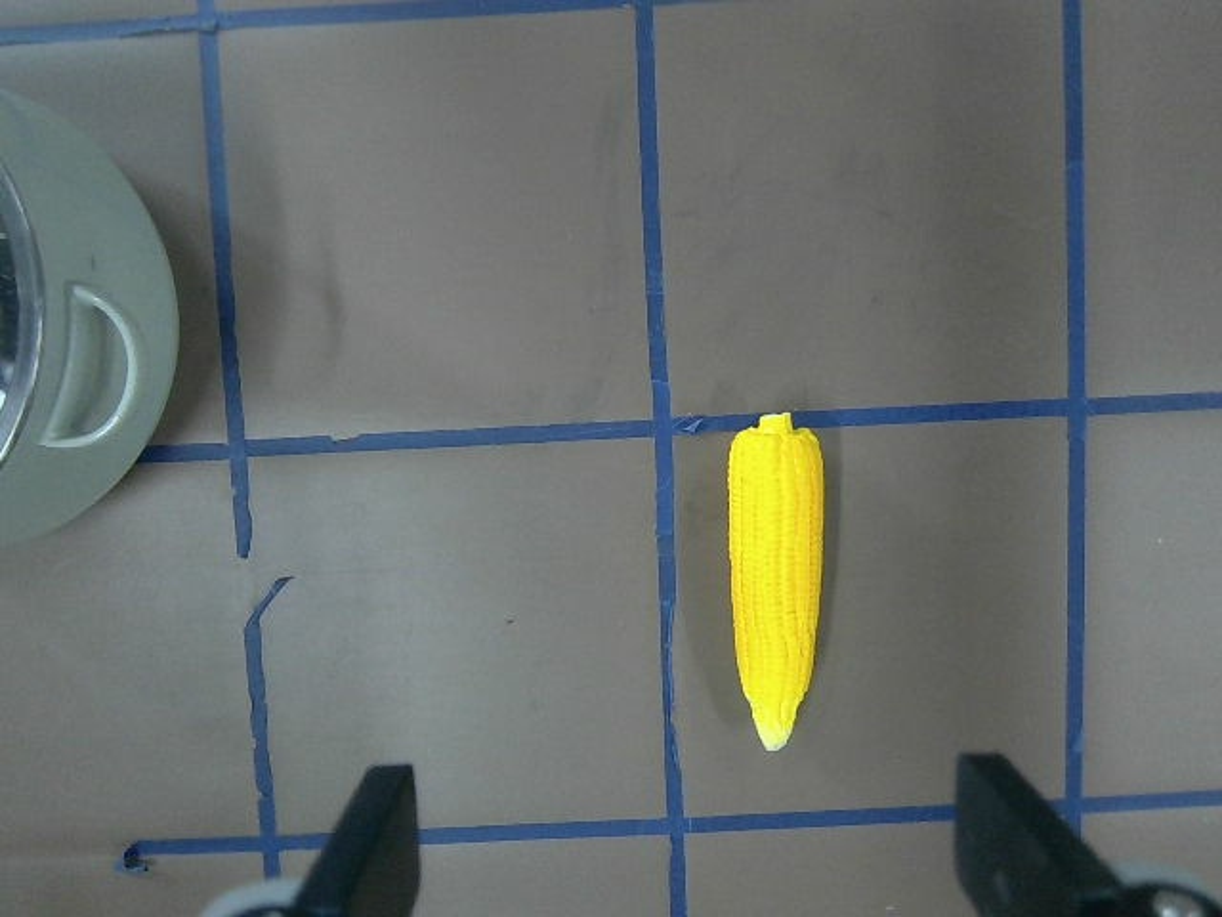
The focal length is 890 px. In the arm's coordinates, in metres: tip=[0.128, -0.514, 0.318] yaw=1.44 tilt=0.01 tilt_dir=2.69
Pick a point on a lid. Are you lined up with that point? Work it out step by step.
Lid: pixel (20, 253)
Spot straight below the gripper: (639, 505)
Gap right in the image: about -0.258 m
Gap up in the image: about 0.130 m
Image right, in the arm's axes = (cos(yaw), sin(yaw)) = (cos(1.44), sin(1.44)) = (0.130, 0.991)
Image up, in the arm's axes = (-sin(yaw), cos(yaw)) = (-0.991, 0.130)
Move = gap right * image right + gap up * image up = -0.258 * (0.130, 0.991) + 0.130 * (-0.991, 0.130) = (-0.162, -0.239) m
Goal = tip + move = (0.128, -0.514) + (-0.162, -0.239) = (-0.034, -0.753) m
Distance to move = sqrt((-0.162)^2 + (-0.239)^2) = 0.289 m
Lined up (within 0.02 m)? 0.289 >= 0.02, so no
